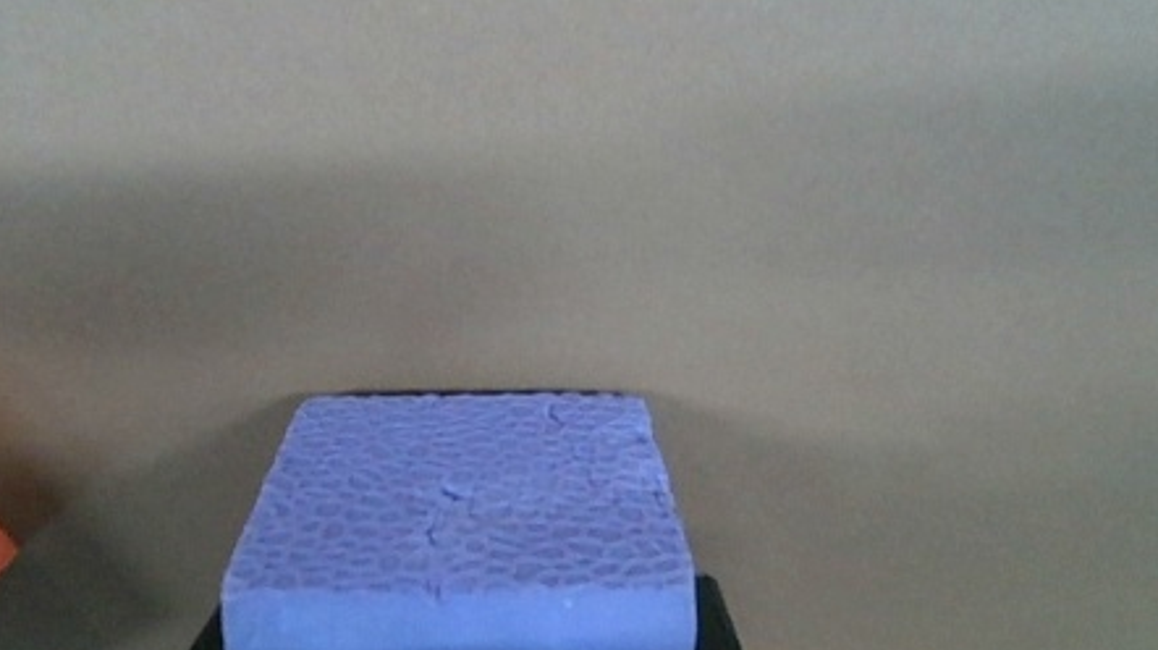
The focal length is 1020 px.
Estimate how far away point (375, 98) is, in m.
0.168
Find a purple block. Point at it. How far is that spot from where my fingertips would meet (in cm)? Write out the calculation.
Where the fingertips would meet: pixel (476, 617), depth ≈ 16.4 cm
Purple block: pixel (459, 585), depth ≈ 12.6 cm
Ahead = object depth − fingertip depth = 12.6 − 16.4 = -3.8 cm
Right of the fingertips ≈ 0.0 cm
Down from the fingertips ≈ -1.8 cm
Straight-line distance = √(ahead² + right² + down²) = √((-3.8)² + 0.0² + (-1.8)²) = 4.2 cm
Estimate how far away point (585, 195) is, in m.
0.171
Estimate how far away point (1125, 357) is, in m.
0.179
